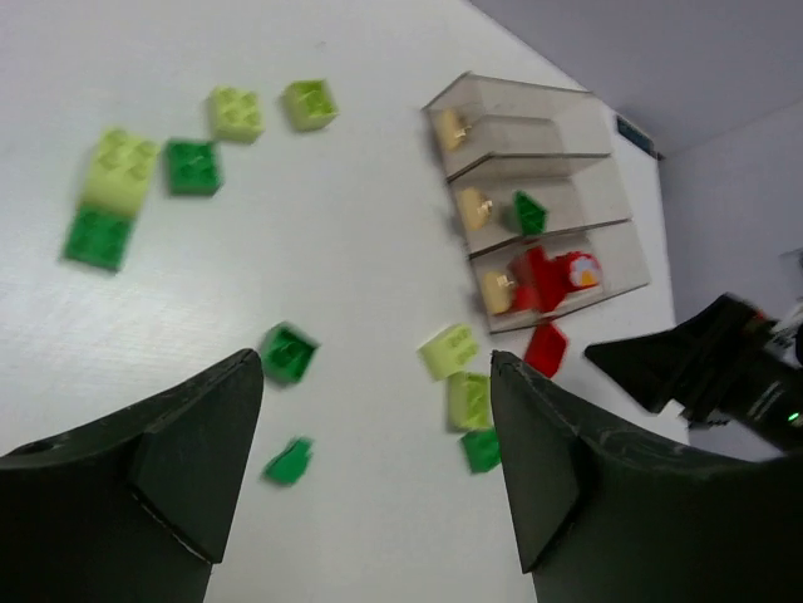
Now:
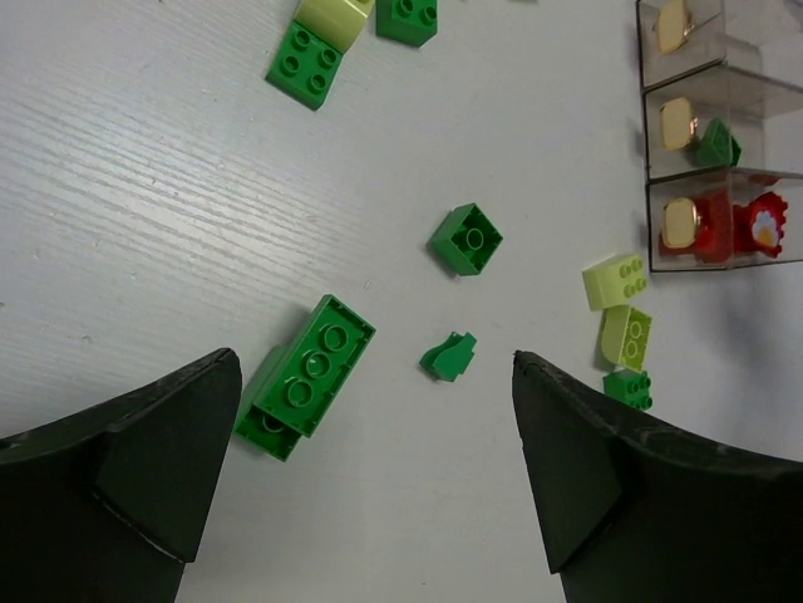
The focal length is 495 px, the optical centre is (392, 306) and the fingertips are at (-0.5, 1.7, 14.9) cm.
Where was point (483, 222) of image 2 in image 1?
[299, 335]
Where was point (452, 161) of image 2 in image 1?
[262, 286]
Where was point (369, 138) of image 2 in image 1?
[176, 286]
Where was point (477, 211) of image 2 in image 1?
[290, 327]
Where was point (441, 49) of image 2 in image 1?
[237, 192]
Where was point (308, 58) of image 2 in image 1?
[99, 233]
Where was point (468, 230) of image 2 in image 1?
[284, 345]
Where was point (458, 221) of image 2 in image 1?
[272, 340]
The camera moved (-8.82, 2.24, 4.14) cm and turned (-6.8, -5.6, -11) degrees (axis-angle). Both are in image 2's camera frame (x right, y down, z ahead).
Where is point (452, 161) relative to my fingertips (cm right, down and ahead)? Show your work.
Same point in image 1: (262, 286)
Lens distortion: small
Without the rotation = (262, 286) rotated by (6.8, 5.6, 11) degrees = (323, 208)
Shift in x = 323 - 452 = -129 px
Pixels from centre = 323 - 392 = -69 px
Depth = (focal length * move right - pixels from centre * move ahead) / shift = (495 * (-8.82) - (-69) * 4.14) / (-129) = (-4365.9 - (-285.66)) / (-129) = -4080.24 / (-129) = 31.6 cm
Right of the camera = (x - centre x) * depth / focal length = (452 - 392) * 31.6 / 495 = 3.8 cm
Down from the camera = (y - centre y) * depth / focal length = (161 - 306) * 31.6 / 495 = -9.3 cm
From the fingertips = (right, down, depth) - fingertips = (3.8, -9.3, 31.6) - (-0.5, 1.7, 14.9) = (4.3, -11.0, 16.7) cm
Would the fingertips close on that exact spot? no
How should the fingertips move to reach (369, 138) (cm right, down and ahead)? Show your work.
Same point in image 1: (176, 286)
Lens distortion: small
Without the rotation = (176, 286) rotated by (6.8, 5.6, 11) degrees = (241, 193)
Shift in x = 241 - 369 = -128 px
Pixels from centre = 241 - 392 = -151 px
Depth = (focal length * move right - pixels from centre * move ahead) / shift = (495 * (-8.82) - (-151) * 4.14) / (-128) = (-4365.9 - (-625.14)) / (-128) = -3740.76 / (-128) = 29.2 cm
Right of the camera = (x - centre x) * depth / focal length = (369 - 392) * 29.2 / 495 = -1.4 cm
Down from the camera = (y - centre y) * depth / focal length = (138 - 306) * 29.2 / 495 = -9.9 cm
From the fingertips = (right, down, depth) - fingertips = (-1.4, -9.9, 29.2) - (-0.5, 1.7, 14.9) = (-0.9, -11.6, 14.3) cm
Would the fingertips close on that exact spot? no
